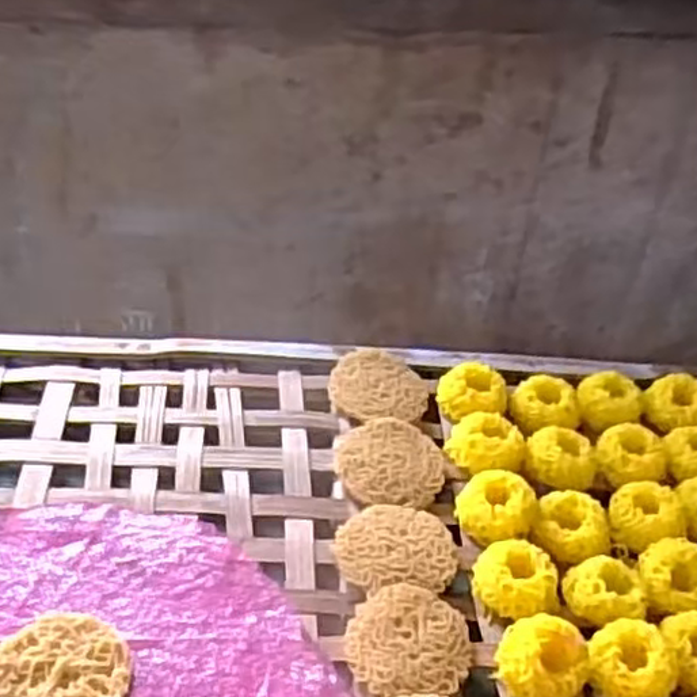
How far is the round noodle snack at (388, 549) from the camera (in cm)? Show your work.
Edges: (333, 549), (458, 549)
Real size ≈ 7.9 cm
Size in the image = 458 - 333 = 125 px
Focal length ≈ 910 px
Depth = focal length * real size / size in the image = 910 * 7.9 / 125 = 57.5 cm
